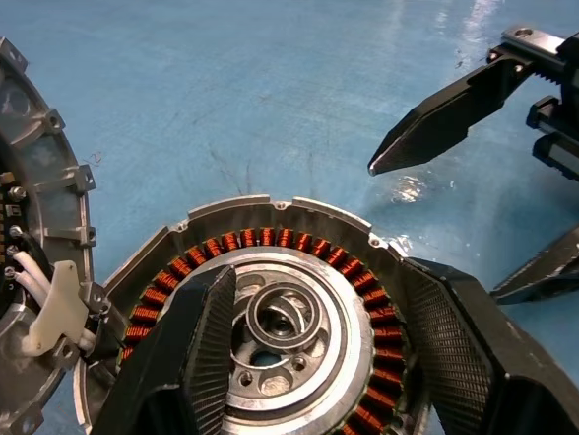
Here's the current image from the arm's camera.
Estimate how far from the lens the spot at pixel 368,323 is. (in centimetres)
11.1 centimetres.
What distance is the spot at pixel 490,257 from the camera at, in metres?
0.167 metres.
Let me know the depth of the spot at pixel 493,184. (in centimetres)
19.7 centimetres.
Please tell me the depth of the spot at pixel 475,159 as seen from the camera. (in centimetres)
20.9 centimetres.
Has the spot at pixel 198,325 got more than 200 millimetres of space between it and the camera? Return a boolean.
False
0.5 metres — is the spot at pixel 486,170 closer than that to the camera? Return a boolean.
True
